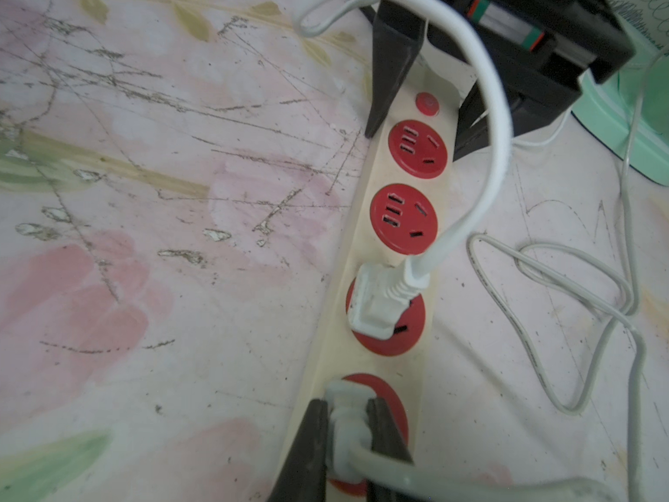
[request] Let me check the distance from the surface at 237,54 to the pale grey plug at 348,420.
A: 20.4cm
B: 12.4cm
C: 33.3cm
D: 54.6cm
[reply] A: 20.4cm
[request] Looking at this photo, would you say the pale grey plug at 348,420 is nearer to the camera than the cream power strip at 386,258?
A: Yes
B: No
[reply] A: Yes
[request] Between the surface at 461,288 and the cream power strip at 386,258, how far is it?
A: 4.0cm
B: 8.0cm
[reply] B: 8.0cm
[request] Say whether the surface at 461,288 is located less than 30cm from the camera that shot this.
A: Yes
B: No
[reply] A: Yes
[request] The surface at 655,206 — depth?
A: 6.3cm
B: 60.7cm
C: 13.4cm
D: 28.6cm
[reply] D: 28.6cm
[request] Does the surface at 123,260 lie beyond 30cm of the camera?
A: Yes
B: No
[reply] B: No
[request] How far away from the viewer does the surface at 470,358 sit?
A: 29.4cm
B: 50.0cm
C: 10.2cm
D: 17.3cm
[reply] D: 17.3cm
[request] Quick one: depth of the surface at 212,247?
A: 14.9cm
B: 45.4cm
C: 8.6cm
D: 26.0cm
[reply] A: 14.9cm
